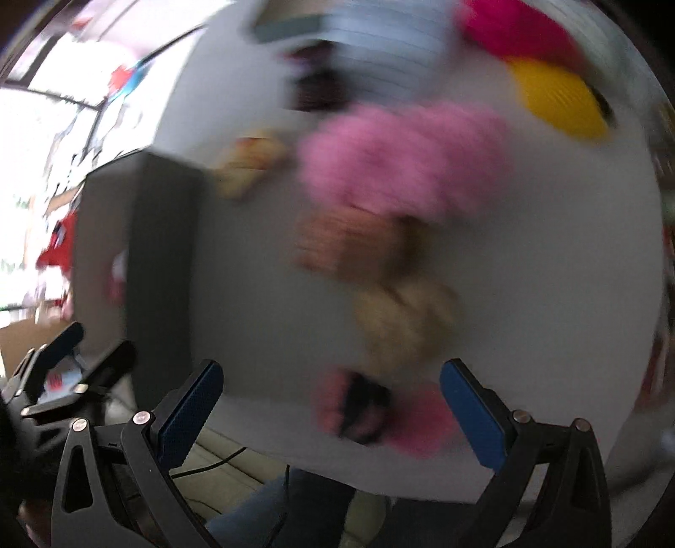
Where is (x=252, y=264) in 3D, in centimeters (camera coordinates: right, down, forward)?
(-7.4, -2.1, 23.5)

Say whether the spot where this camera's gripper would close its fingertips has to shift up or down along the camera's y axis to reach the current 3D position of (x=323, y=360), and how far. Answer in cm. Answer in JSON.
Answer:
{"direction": "down", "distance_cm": 2.8}

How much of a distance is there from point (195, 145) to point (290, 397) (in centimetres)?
30.6

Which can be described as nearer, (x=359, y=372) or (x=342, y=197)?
(x=342, y=197)

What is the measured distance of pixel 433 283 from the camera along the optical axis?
17.8 centimetres

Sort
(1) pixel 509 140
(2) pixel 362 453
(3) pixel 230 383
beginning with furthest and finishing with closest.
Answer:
(3) pixel 230 383
(2) pixel 362 453
(1) pixel 509 140

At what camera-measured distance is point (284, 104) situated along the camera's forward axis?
0.215 m

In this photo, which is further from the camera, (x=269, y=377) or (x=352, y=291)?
(x=269, y=377)

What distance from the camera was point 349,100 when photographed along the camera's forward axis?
19.6 centimetres

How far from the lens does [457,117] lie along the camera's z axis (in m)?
0.119

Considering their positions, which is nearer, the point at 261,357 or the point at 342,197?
the point at 342,197

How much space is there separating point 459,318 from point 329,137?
16.5cm

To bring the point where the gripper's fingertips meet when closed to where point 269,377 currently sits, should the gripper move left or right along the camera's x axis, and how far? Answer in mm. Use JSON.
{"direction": "left", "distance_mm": 62}

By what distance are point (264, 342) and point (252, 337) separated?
0.043 ft

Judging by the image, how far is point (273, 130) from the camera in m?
0.220

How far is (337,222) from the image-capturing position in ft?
0.533

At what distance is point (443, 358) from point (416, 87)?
0.796 ft

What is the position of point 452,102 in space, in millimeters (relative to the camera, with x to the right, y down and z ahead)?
(110, -168, 172)

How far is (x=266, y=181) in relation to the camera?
0.739 feet

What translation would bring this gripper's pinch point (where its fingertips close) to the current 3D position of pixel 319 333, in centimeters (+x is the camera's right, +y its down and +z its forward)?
(-1.1, 0.3, 9.3)

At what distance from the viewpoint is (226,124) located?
0.236 meters

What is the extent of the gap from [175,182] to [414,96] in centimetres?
24.3

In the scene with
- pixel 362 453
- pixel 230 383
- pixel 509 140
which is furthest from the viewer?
pixel 230 383

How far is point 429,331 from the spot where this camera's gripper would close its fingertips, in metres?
0.076

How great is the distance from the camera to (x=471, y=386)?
8.0cm

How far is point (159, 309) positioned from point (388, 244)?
0.739 ft

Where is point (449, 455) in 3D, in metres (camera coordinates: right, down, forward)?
(0.115, 0.165, 0.196)
